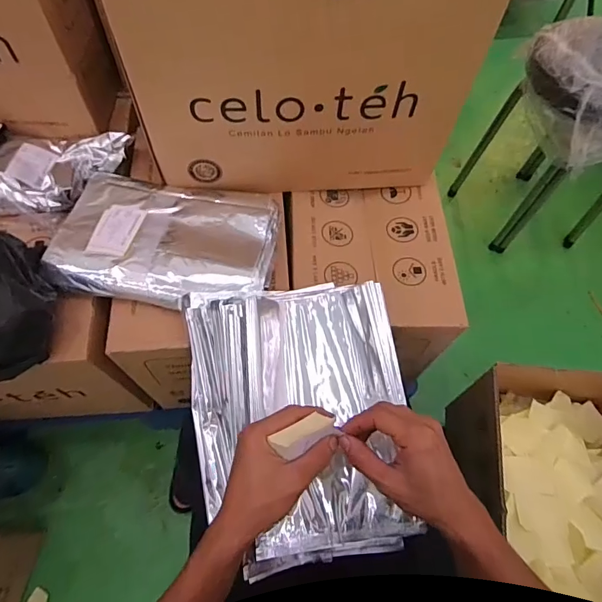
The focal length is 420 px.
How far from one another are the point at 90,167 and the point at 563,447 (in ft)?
3.00

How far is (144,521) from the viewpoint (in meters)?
0.93

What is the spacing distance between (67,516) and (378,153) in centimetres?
98.9

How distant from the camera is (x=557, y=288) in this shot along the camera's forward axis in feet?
4.23

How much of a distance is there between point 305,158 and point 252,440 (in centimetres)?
45.7

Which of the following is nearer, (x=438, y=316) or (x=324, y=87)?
(x=324, y=87)

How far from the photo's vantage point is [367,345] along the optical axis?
0.54m

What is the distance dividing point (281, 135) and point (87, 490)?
87.2 centimetres

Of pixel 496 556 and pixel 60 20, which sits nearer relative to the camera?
pixel 496 556

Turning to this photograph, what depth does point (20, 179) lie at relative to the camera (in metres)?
0.67

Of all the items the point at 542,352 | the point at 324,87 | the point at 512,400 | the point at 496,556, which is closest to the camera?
the point at 496,556

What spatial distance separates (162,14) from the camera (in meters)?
0.47

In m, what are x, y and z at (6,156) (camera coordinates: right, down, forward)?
(-0.482, -0.237, 0.688)

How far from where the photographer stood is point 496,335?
4.280 feet

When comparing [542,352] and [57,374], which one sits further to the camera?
[542,352]

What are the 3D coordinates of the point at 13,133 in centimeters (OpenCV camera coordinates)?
(-49.1, -28.5, 71.8)

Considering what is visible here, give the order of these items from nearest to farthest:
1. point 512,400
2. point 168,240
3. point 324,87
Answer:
point 324,87 < point 168,240 < point 512,400

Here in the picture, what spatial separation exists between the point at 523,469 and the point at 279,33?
0.73 metres

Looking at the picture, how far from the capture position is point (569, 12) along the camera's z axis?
1676 millimetres

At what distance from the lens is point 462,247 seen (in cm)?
135.1

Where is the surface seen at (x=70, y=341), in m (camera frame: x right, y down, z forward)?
(-0.328, 0.058, 0.598)

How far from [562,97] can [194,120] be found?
2.512 ft

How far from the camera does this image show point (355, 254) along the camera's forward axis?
2.259 feet
